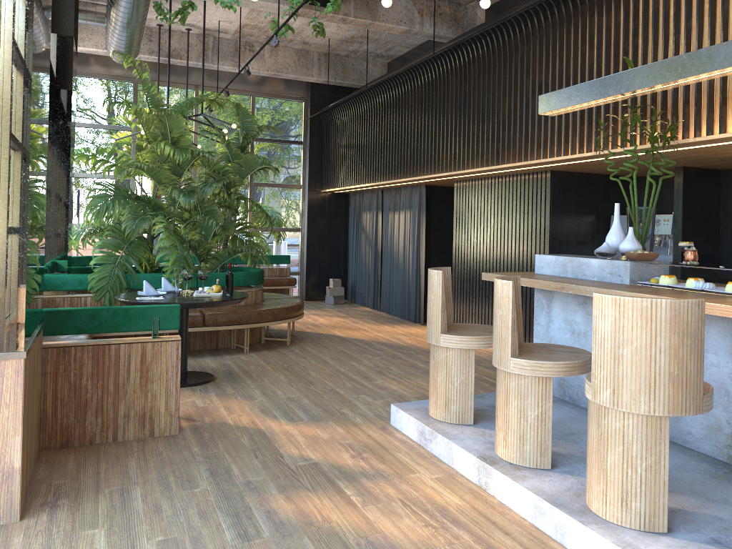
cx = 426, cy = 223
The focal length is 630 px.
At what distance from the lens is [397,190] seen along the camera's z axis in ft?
32.9

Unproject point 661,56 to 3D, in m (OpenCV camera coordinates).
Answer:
(1.74, -1.24, 4.70)

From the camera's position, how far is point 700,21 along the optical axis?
442cm

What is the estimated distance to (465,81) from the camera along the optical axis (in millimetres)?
7295

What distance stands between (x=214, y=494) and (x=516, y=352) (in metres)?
1.72

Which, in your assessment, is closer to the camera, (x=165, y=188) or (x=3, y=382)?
(x=3, y=382)

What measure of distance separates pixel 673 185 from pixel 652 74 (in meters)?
3.04

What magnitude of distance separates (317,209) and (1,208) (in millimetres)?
8955

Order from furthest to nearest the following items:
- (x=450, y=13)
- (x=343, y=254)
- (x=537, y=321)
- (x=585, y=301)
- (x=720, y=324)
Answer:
(x=343, y=254)
(x=450, y=13)
(x=537, y=321)
(x=585, y=301)
(x=720, y=324)

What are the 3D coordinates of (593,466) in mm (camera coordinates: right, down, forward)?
(741, 1074, 2808)

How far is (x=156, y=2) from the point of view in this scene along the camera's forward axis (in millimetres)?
6282

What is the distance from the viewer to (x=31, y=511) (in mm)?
3013

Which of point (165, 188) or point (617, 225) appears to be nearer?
point (617, 225)

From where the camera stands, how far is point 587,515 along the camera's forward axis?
9.09 ft

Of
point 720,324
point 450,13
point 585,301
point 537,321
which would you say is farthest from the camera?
point 450,13

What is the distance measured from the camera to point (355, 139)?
10.4 m

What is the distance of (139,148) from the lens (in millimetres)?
10659

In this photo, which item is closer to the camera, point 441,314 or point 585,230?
point 441,314

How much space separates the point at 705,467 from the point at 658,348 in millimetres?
1222

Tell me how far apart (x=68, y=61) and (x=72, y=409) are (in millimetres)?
4089

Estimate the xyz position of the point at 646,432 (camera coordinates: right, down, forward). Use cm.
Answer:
(91, 87, 263)

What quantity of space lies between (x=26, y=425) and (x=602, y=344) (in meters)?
2.76

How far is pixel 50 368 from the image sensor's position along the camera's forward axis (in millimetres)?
3829
